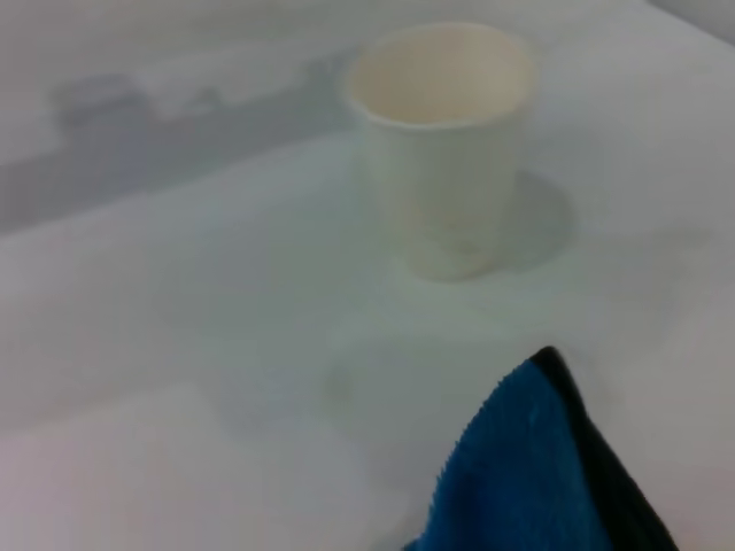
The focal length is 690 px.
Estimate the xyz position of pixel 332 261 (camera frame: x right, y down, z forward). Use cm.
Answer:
(-1.9, -0.7, 31.0)

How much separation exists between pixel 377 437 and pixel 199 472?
0.063m

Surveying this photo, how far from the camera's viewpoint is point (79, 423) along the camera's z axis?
259mm

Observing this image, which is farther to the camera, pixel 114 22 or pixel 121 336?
pixel 114 22

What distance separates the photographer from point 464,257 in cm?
28.7

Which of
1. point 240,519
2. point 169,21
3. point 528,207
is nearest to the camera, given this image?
point 240,519

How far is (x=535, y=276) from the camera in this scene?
29.2cm

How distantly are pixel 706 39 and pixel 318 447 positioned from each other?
1.060 feet

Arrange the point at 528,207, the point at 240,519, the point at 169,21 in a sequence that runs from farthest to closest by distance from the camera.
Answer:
1. the point at 169,21
2. the point at 528,207
3. the point at 240,519

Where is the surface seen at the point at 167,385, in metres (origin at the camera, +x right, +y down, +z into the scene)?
(-0.080, 0.042, 0.270)

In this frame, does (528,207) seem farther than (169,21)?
No

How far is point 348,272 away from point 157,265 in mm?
87

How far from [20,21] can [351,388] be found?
0.386 meters

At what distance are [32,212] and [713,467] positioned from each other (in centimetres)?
31.7

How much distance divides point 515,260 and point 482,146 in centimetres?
7.1

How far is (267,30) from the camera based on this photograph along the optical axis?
1.506 ft

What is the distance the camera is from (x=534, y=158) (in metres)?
0.343

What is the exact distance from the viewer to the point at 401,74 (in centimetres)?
27.3

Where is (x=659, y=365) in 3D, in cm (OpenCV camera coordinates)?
(10.5, 3.3, 25.9)

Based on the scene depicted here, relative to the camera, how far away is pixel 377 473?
0.240 meters

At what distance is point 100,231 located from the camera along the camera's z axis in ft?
1.093

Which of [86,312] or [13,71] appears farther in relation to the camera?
[13,71]

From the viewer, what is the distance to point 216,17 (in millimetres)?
474
